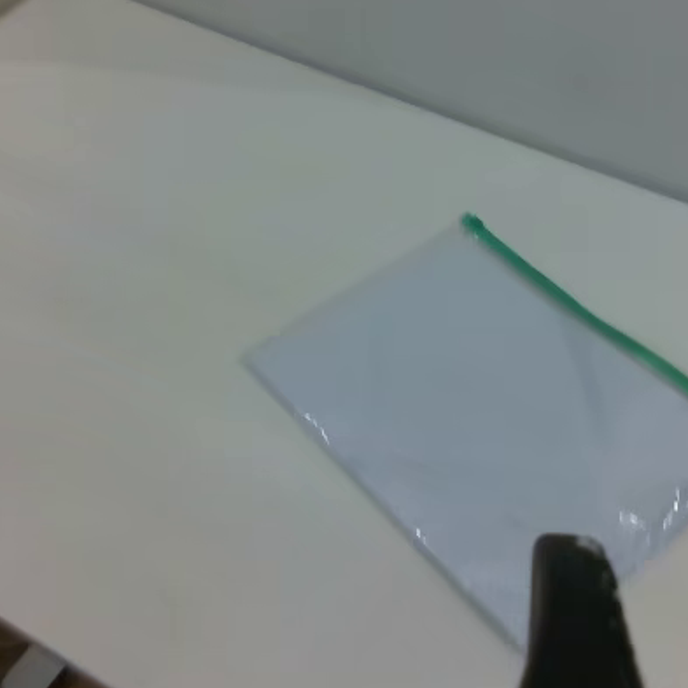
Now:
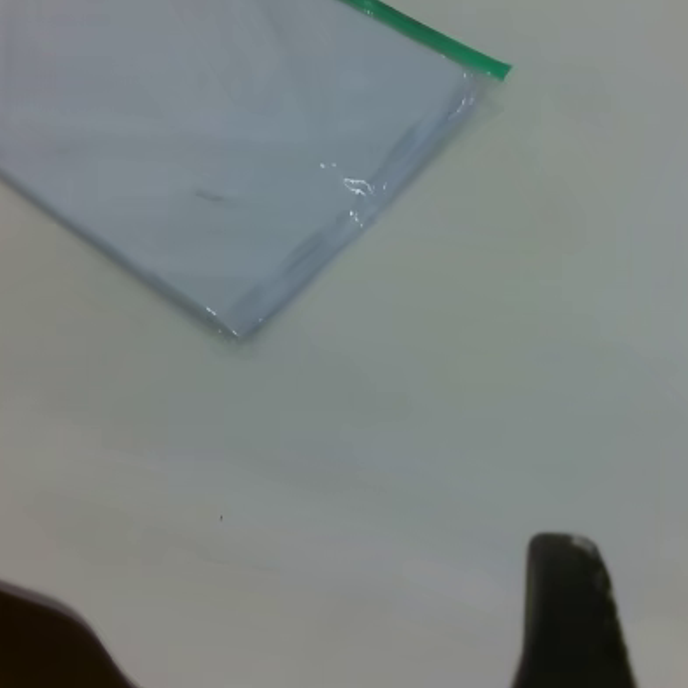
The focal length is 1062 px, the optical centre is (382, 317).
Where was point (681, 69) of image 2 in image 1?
out of view
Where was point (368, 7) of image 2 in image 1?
[662, 367]
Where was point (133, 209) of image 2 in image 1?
[455, 527]
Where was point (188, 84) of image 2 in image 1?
[507, 422]
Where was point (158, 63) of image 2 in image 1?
[485, 401]
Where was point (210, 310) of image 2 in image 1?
[508, 628]
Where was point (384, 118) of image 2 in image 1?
[666, 471]
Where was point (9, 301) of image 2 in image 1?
[356, 594]
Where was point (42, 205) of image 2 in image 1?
[387, 514]
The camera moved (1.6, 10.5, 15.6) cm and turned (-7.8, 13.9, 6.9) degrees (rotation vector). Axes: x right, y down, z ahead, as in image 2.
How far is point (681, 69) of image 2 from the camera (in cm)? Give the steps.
Match in image 1: out of view, so can't triangulate
Depth by eye ≈ 64.2 cm
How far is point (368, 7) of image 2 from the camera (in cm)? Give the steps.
Match in image 1: (662, 367)
Lens distortion: small
Corrected for the turn = (662, 367) rotated by (7.8, -13.9, -6.9) degrees = (394, 205)
Parallax in y = 205 − 7 = 198 px
Pixels from centre = 205 − 317 = -112 px
Depth = (focal length × move down − pixels from centre × move ahead) / parallax = (1062 × 10.5 − (-112) × 15.6) / 198 = (11151 − (-1747.2)) / 198 = 12898.2 / 198 = 65.1 cm
